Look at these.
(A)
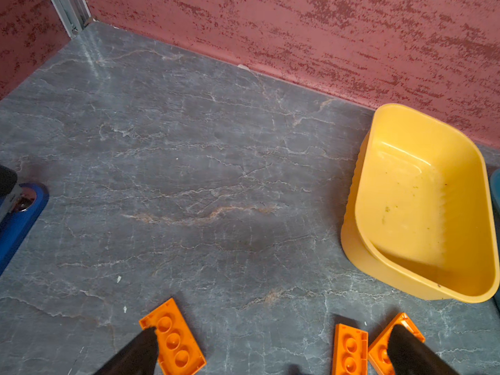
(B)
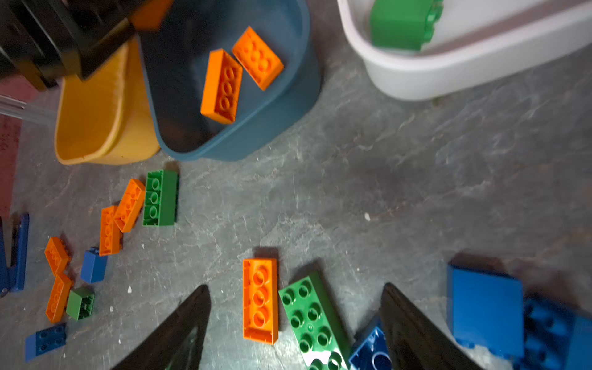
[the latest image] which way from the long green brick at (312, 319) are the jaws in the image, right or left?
Left.
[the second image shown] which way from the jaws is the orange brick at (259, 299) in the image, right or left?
Left.
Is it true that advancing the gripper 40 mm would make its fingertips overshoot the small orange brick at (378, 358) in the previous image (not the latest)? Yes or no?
No.
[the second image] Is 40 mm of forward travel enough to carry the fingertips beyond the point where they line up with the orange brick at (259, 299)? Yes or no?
No.
